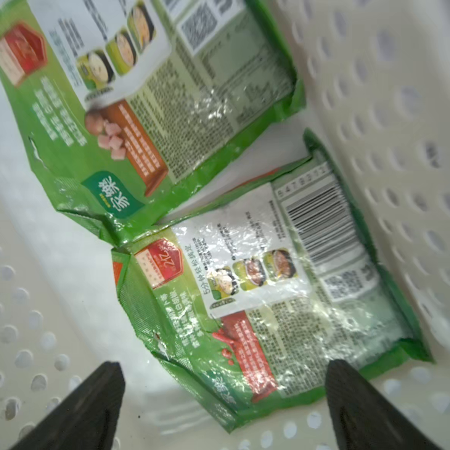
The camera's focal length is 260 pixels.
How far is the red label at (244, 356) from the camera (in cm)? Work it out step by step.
Real size ~ 5.0 cm
Edges: (225, 316), (264, 397)
Size in pixels = sqrt((264 - 225)**2 + (397 - 316)**2) = 90 px
Depth = focal length * real size / size in pixels = 260 * 5.0 / 90 = 14.4 cm
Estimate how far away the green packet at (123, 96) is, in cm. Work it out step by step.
Real size ~ 14.7 cm
Edges: (23, 141), (275, 28)
Size in pixels = sqrt((275 - 23)**2 + (141 - 28)**2) = 276 px
Depth = focal length * real size / size in pixels = 260 * 14.7 / 276 = 13.8 cm
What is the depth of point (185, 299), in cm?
15.2
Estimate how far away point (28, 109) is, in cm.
14.2
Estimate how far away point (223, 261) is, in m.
0.142
